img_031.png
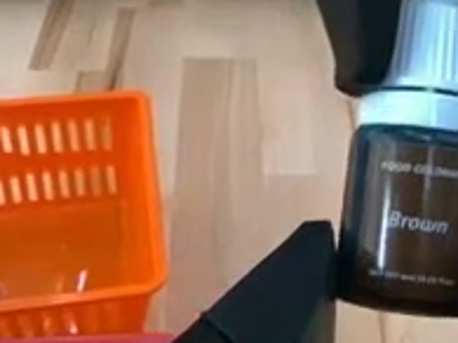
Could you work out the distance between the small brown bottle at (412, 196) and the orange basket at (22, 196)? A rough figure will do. 29 centimeters
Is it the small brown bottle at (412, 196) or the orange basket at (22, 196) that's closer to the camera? the small brown bottle
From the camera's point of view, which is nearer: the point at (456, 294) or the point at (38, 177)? the point at (456, 294)
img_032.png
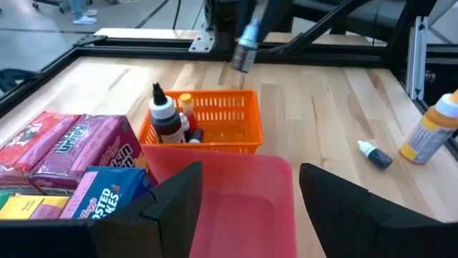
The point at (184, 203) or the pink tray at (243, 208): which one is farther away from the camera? the pink tray at (243, 208)
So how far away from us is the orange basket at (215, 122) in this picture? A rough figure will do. 37 centimeters
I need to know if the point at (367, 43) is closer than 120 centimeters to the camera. yes
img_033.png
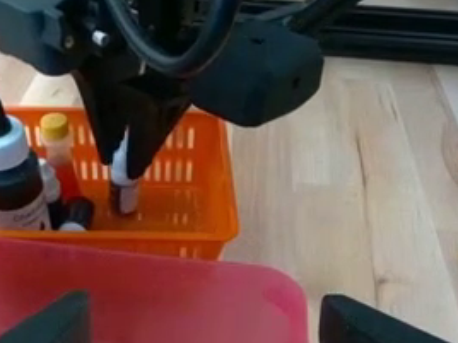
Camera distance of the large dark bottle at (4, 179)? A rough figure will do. 25 centimeters
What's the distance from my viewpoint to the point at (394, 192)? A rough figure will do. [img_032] 28 centimeters
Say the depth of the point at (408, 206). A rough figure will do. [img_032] 27 centimeters
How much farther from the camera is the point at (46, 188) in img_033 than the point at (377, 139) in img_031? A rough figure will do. 22 centimeters
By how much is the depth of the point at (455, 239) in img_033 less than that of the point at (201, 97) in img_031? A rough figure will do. 6 centimeters
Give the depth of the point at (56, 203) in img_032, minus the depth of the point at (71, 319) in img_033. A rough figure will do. 6 centimeters
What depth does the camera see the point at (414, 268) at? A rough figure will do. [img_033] 34 centimeters
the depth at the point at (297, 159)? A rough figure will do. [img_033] 42 centimeters
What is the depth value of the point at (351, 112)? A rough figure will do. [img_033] 47 centimeters
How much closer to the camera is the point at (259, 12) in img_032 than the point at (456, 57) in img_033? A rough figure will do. 34 centimeters
